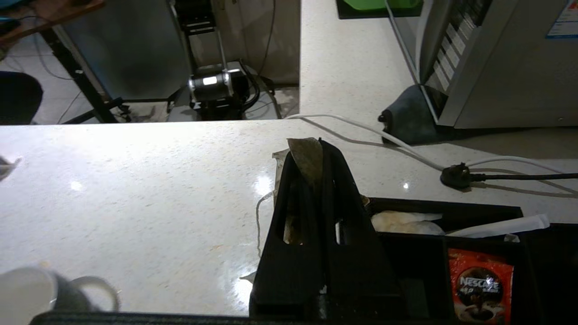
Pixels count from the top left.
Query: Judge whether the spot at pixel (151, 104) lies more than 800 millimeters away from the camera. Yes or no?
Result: yes
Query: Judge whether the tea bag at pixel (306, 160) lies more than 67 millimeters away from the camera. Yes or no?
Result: yes
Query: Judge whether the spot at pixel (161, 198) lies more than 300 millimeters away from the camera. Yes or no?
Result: yes
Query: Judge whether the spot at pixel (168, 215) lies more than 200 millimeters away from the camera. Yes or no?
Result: yes
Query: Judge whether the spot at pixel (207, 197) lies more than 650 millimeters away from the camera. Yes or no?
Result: no
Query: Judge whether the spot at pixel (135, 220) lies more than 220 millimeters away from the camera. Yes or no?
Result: yes
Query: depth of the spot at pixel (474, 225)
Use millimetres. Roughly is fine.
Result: about 317 millimeters
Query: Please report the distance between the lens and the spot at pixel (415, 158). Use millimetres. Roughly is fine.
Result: about 464 millimeters
